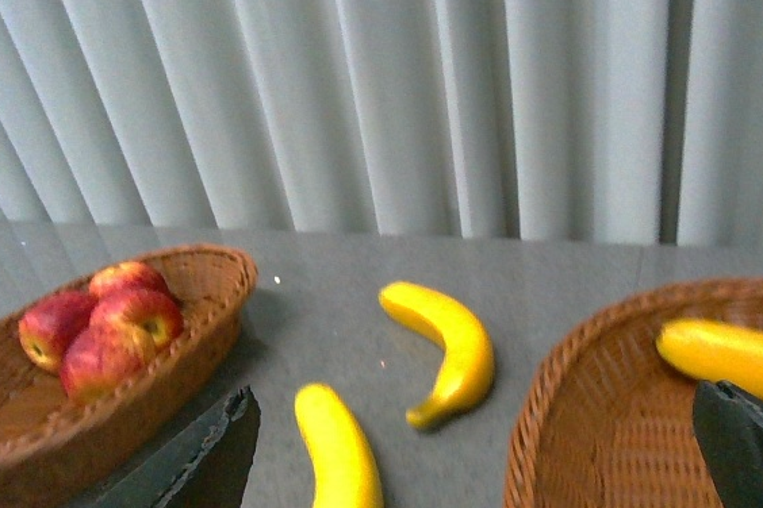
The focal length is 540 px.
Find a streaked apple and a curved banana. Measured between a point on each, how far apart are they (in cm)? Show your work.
Streaked apple: pixel (50, 324), depth ≈ 46.0 cm
Curved banana: pixel (422, 310), depth ≈ 46.5 cm
Difference across the image ≈ 32.1 cm
Depth difference = 46.5 - 46.0 = 0.5 cm
Straight-line distance = sqrt(difference across the image^2 + depth difference^2) = sqrt(32.1^2 + 0.5^2) = 32.1 cm
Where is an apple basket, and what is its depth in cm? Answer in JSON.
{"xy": [50, 446], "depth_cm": 32.7}
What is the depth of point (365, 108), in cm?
64.1
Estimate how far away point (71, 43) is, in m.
0.72
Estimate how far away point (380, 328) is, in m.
0.51
